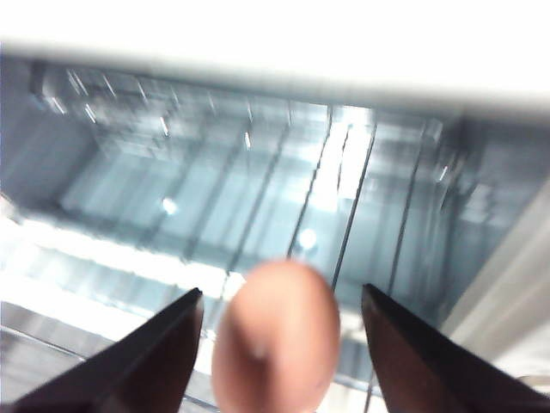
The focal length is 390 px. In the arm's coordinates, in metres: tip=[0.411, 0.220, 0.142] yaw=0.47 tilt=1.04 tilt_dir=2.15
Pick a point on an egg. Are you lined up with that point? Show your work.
Egg: pixel (276, 340)
Where the gripper would land if lowered straight down: (284, 298)
Offset right in the image ≈ -0.001 m
Offset up in the image ≈ -0.014 m
Image right, in the arm's axes = (cos(yaw), sin(yaw)) = (cos(0.47), sin(0.47)) = (0.892, 0.453)
Image up, in the arm's axes = (-sin(yaw), cos(yaw)) = (-0.453, 0.892)
Move = offset right * image right + offset up * image up = -0.001 * (0.892, 0.453) + (-0.014) * (-0.453, 0.892) = (0.005, -0.013) m
Target = tip + move = (0.411, 0.220) + (0.005, -0.013) = (0.416, 0.207) m
Length of the move = sqrt(0.005^2 + (-0.013)^2) = 0.014 m
Lined up (within 0.02 m)? 0.014 < 0.02, so yes
